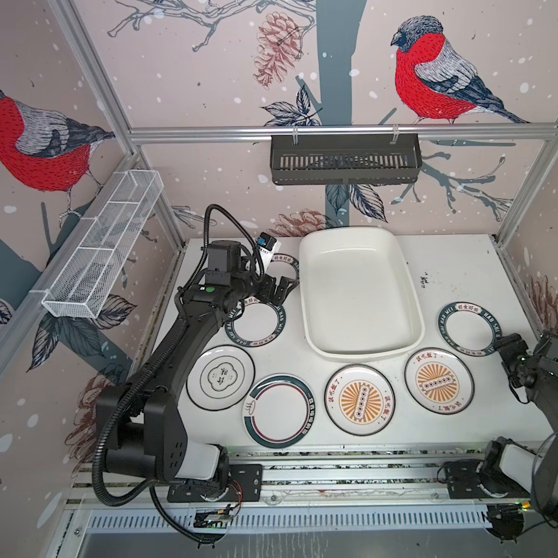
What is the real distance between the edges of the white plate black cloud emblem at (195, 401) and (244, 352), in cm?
17.1
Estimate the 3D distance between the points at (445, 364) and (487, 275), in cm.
38.8
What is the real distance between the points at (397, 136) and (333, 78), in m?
0.225
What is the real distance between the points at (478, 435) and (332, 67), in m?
0.973
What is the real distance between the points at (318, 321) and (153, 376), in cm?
59.3
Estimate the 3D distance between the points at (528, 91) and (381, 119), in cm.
38.3
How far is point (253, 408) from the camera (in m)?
0.850
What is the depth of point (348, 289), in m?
1.071
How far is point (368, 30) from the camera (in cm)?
79.5
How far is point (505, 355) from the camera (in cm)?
80.2
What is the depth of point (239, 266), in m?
0.689
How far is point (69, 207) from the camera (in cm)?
76.9
